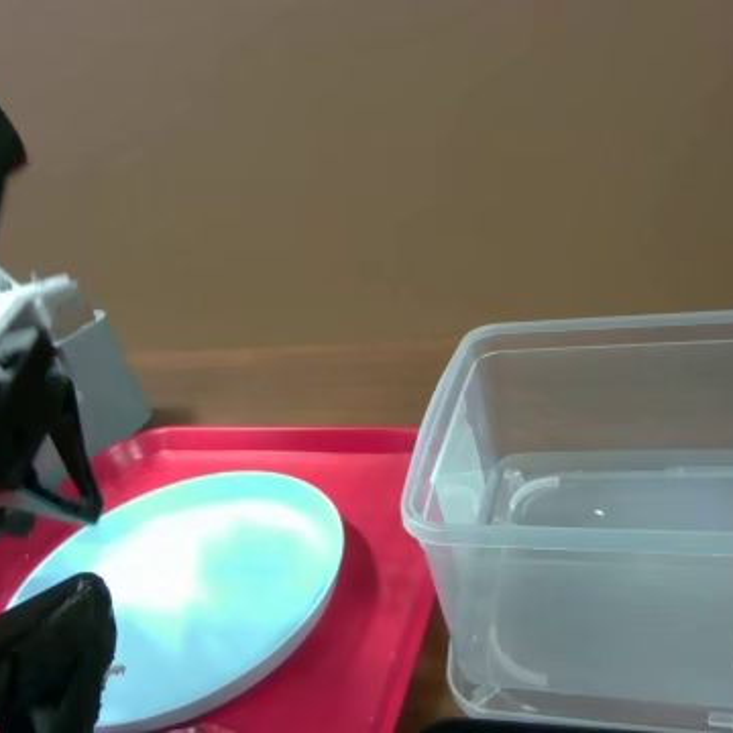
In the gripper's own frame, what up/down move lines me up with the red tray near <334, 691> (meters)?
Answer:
0.185 m down.
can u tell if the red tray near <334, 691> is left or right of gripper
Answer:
Left.
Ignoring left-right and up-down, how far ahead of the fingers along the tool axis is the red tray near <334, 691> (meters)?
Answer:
0.136 m.
